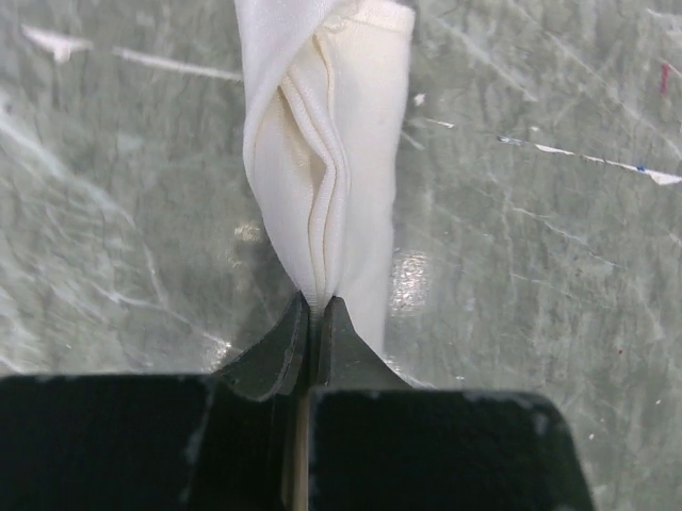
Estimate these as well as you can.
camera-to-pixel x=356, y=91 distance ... 166 mm
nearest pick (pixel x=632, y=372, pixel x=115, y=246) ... pixel x=115, y=246
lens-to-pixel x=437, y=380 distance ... 218 mm
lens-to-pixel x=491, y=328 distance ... 219 mm
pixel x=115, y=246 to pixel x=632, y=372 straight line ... 280 mm
